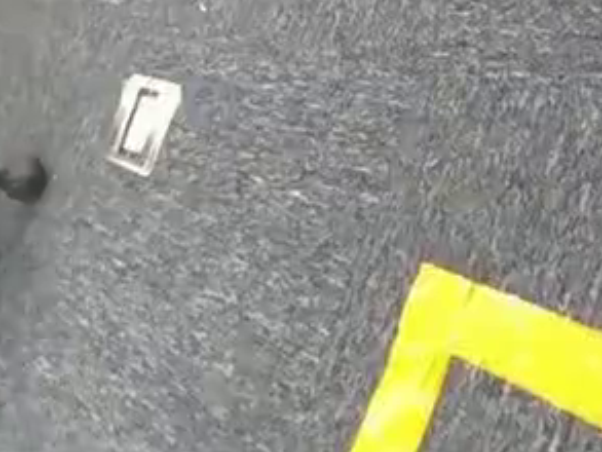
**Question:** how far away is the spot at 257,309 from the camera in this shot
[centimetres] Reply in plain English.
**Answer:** From where the picture was taken, the spot at 257,309 is about 77.9 cm away.

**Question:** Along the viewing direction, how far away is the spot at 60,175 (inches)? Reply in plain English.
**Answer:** The range from the camera to the spot at 60,175 is 41.3 in.

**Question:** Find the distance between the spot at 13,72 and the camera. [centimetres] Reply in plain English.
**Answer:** Measured from the camera, the spot at 13,72 is 118.0 cm away.

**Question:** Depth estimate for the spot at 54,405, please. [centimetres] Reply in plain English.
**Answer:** Looking through the camera, the spot at 54,405 is about 96.0 cm away.

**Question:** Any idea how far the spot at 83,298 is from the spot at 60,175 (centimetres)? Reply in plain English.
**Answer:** The straight-line distance between the spot at 83,298 and the spot at 60,175 is 16.9 cm.

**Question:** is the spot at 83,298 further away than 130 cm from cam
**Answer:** No

